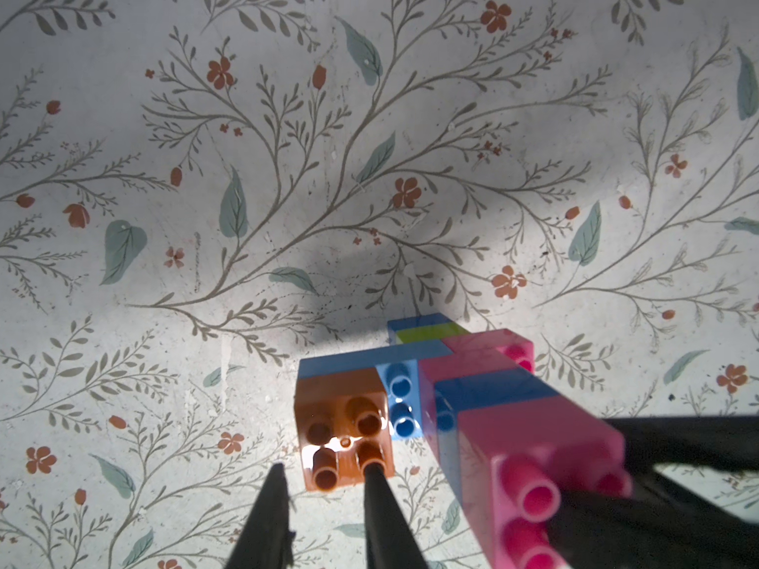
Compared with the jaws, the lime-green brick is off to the right.
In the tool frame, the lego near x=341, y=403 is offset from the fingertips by 1 mm right, 7 mm up and 22 mm forward.
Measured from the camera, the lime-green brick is 156 mm away.
